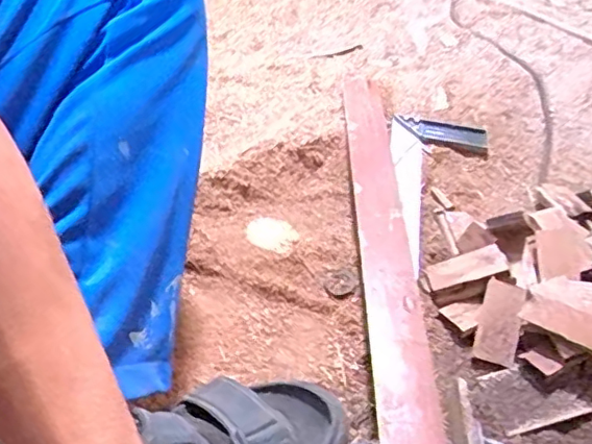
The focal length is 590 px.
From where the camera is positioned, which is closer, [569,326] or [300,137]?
[569,326]

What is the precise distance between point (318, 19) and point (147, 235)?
0.797 meters

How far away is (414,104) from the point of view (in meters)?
0.881

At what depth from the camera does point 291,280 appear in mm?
621

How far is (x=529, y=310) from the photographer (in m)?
0.556

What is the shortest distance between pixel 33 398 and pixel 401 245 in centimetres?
43.5

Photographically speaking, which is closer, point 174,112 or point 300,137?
point 174,112

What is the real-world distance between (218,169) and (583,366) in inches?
17.22

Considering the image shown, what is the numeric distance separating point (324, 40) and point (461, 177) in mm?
425

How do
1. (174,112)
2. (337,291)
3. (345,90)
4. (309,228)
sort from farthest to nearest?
(345,90), (309,228), (337,291), (174,112)

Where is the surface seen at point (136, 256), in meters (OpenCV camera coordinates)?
(-0.116, 0.025, 0.426)

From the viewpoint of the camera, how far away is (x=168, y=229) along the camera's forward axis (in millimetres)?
448

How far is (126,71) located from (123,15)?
4.4 cm

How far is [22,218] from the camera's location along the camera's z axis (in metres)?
0.270

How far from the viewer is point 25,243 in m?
0.267

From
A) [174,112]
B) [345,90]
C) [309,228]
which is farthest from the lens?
[345,90]

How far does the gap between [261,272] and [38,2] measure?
0.326 meters

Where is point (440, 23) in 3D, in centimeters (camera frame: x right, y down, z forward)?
(26.3, -36.2, 108.9)

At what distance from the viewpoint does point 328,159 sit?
2.546 feet

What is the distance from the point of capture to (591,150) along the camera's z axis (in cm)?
81.9

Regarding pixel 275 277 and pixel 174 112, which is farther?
pixel 275 277

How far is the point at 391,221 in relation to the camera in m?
0.654

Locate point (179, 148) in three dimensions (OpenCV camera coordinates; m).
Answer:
(-0.091, -0.057, 0.460)
